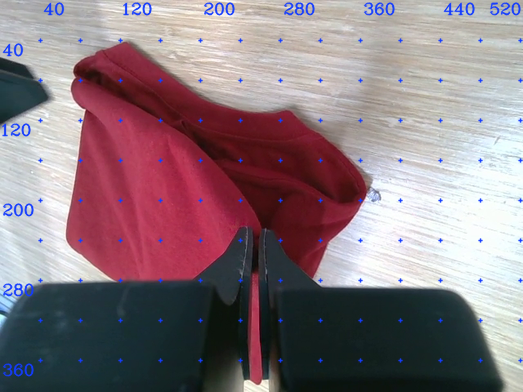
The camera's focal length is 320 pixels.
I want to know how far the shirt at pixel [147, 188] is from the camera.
0.249 meters
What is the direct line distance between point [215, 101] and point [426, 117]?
0.140 meters
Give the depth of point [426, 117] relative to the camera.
0.178 meters
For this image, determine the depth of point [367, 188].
0.209 meters
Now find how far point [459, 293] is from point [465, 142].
0.102 meters
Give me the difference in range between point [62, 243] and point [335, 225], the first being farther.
0.212 meters
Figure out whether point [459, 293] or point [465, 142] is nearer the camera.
point [465, 142]
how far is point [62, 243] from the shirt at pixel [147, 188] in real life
0.262 meters
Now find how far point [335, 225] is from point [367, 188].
0.032 meters
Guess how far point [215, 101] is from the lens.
0.234 meters
